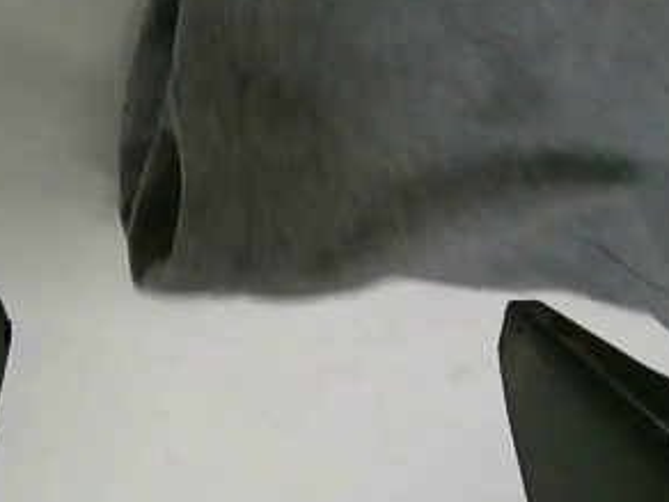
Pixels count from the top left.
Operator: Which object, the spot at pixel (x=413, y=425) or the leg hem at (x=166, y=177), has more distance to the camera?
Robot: The spot at pixel (x=413, y=425)
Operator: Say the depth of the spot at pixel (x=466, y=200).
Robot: 8.4 in
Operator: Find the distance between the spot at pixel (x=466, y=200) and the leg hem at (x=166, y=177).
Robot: 2.8 in
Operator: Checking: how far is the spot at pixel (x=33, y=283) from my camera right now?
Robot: 8.8 in
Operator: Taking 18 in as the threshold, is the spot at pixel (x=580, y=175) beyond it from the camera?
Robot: No
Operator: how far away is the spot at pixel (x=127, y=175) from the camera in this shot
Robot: 7.9 in
